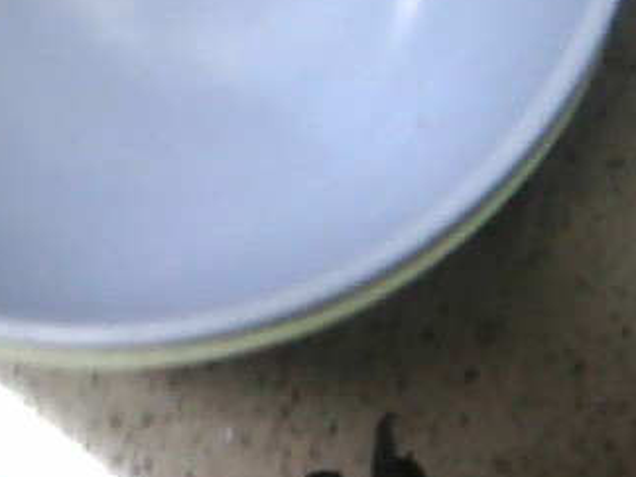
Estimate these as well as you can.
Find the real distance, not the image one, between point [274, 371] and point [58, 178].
Best guess: 5cm.
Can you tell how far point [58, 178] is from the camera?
16cm from the camera.
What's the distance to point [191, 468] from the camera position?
Maybe 16cm.
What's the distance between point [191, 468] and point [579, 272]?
Close to 7cm.
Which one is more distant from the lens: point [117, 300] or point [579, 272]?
My answer is point [579, 272].
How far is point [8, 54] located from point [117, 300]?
The distance is about 7cm.
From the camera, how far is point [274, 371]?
The camera is 17cm from point [274, 371].
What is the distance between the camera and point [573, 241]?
Looks like 17cm.
